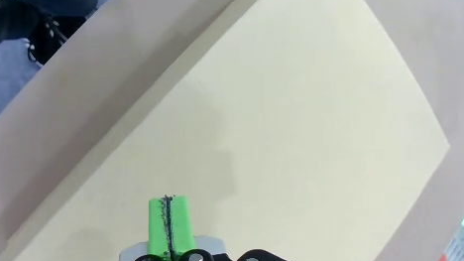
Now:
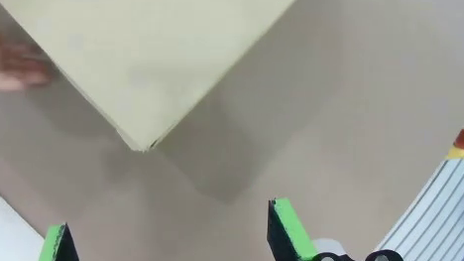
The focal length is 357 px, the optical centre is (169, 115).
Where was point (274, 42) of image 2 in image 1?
hidden
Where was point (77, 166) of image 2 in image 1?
out of view
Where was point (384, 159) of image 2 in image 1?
out of view
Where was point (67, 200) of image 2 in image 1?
out of view
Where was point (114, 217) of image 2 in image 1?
out of view
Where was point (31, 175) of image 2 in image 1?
out of view
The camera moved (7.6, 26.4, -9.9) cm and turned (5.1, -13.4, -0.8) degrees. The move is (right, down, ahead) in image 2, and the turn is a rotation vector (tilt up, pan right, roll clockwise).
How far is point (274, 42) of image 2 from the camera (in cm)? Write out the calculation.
Same point in image 1: hidden, so can't triangulate
Depth ≈ 39.6 cm
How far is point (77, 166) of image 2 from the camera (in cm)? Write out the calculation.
Same point in image 1: out of view, so can't triangulate
Depth ≈ 40.3 cm
